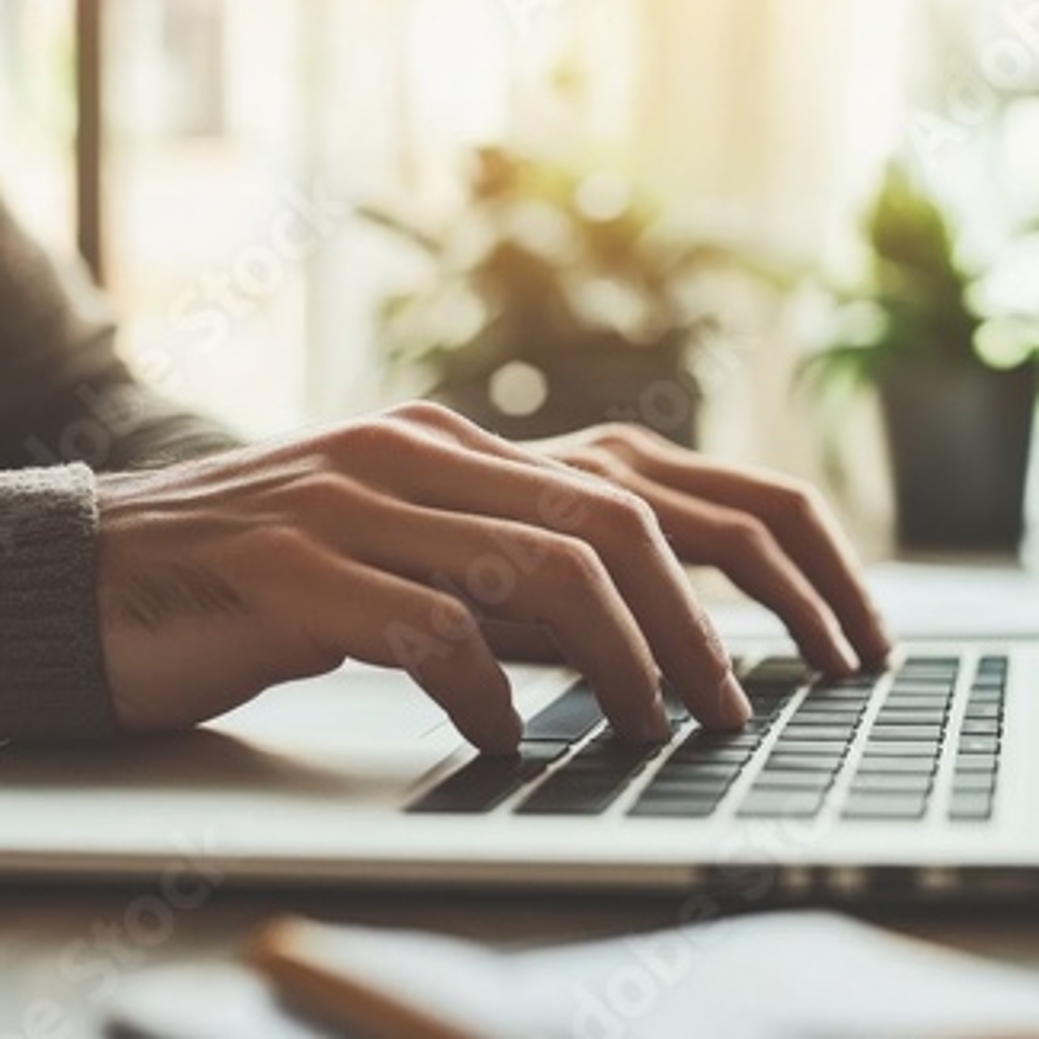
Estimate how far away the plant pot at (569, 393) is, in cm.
190.7
